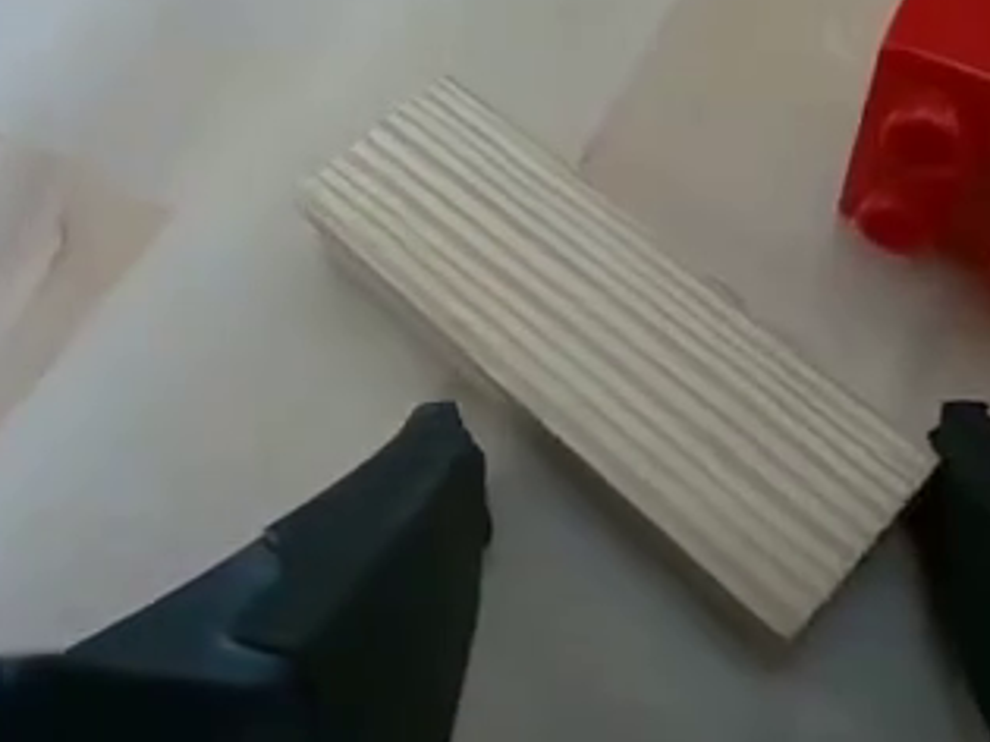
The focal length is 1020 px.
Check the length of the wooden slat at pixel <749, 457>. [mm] About 70 millimetres
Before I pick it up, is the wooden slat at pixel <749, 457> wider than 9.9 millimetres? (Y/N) Y
